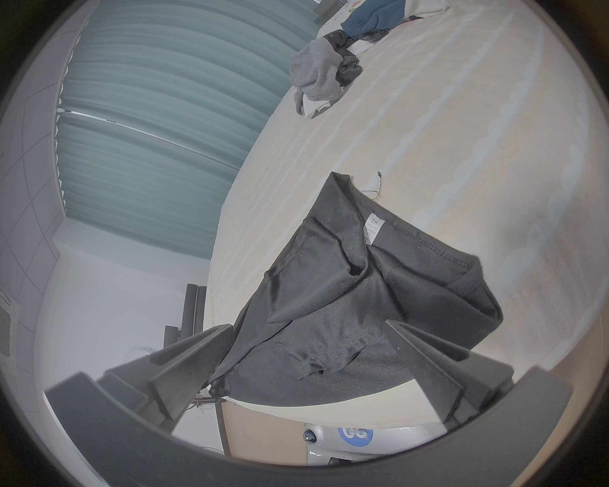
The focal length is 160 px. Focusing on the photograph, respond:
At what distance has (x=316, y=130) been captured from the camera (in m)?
0.32

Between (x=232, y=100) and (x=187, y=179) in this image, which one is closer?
(x=232, y=100)

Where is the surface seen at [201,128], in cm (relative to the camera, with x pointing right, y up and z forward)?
(-90.7, 101.5, 111.4)

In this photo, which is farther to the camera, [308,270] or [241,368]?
[241,368]

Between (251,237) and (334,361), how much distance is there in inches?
15.08

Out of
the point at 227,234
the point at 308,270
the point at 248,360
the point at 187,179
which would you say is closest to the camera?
the point at 308,270

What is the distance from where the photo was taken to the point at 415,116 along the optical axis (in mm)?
137

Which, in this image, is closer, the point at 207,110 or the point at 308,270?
the point at 308,270

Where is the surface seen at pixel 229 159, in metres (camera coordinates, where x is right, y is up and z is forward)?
(-0.728, 0.817, 1.407)

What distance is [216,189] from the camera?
160.1 cm

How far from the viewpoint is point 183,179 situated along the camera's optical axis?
140.5 centimetres

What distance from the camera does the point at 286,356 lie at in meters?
0.19

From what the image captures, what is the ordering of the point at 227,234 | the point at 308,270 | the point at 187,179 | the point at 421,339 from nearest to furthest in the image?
the point at 421,339, the point at 308,270, the point at 227,234, the point at 187,179

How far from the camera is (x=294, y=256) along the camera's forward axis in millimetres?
235

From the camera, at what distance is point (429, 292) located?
0.09 meters

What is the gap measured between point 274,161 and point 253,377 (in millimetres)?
565

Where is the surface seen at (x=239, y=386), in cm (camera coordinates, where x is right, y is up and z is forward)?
(-13.8, -30.4, 26.8)

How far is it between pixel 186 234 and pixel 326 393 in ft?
8.00

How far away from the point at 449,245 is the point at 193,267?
2.79 metres

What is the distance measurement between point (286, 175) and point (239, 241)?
0.970ft

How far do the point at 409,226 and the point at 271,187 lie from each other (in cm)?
37.8

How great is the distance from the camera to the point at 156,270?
180.2 centimetres

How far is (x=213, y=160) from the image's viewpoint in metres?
1.37
